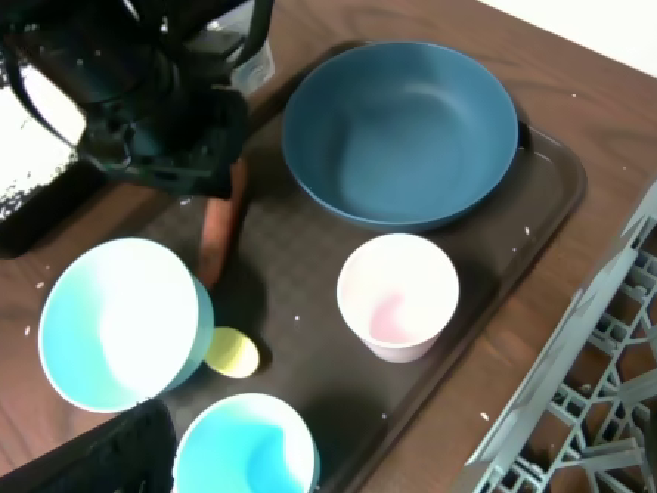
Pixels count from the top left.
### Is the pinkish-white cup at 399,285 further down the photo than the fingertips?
no

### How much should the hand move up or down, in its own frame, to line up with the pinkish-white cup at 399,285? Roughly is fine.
down 9 cm

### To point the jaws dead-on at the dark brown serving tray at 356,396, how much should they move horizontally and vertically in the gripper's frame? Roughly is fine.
left 3 cm / down 17 cm

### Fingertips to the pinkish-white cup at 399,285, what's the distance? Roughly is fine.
26 cm

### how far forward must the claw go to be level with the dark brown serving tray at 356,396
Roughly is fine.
21 cm

